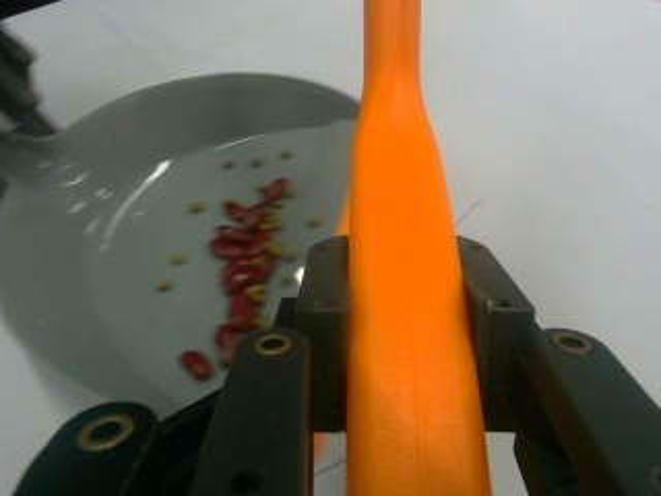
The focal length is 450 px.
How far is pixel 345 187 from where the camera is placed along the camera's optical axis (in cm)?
22.3

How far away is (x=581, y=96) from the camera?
0.248 metres

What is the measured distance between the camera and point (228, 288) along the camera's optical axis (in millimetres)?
195

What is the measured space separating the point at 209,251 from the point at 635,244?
0.188m

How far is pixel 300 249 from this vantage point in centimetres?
20.3

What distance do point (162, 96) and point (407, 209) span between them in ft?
0.605

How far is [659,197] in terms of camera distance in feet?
0.656

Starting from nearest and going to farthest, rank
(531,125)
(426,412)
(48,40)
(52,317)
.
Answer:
1. (426,412)
2. (52,317)
3. (531,125)
4. (48,40)

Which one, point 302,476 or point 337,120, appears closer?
point 302,476

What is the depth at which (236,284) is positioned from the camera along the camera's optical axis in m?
0.195

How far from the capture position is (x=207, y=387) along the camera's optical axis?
0.560 feet

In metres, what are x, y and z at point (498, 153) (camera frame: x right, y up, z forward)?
(0.087, 0.048, 0.226)

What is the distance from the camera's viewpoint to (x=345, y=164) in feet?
0.763

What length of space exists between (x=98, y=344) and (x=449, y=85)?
22.7 centimetres

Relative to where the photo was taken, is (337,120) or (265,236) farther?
(337,120)

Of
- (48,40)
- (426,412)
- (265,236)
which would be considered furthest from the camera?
(48,40)

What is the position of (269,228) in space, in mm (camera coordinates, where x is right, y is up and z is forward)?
(-28, 9, 212)

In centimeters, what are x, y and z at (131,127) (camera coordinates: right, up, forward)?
(-10.0, 6.1, 23.1)

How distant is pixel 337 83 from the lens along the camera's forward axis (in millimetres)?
277

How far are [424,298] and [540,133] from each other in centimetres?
19.0

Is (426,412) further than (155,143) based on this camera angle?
No

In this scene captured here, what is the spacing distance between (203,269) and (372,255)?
13.0 cm

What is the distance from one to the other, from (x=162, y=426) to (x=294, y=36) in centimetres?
30.4
